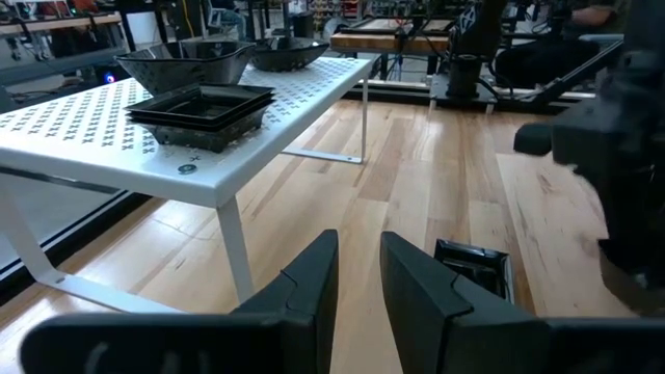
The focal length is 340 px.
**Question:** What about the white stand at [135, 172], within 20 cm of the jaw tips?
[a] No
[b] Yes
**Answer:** [b] Yes

